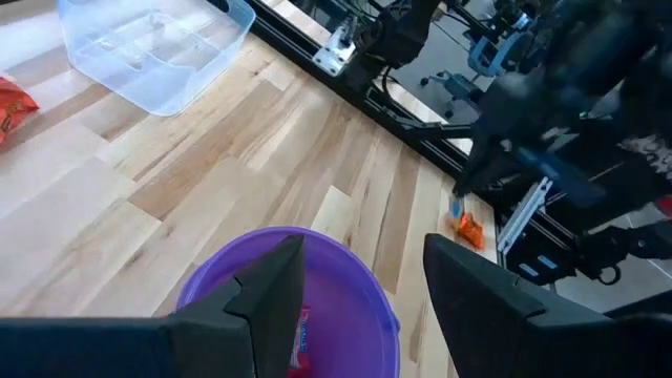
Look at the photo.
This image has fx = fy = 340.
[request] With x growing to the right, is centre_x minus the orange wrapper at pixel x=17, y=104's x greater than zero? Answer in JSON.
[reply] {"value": "yes"}
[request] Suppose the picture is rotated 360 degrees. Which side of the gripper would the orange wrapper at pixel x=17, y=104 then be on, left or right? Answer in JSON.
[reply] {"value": "left"}
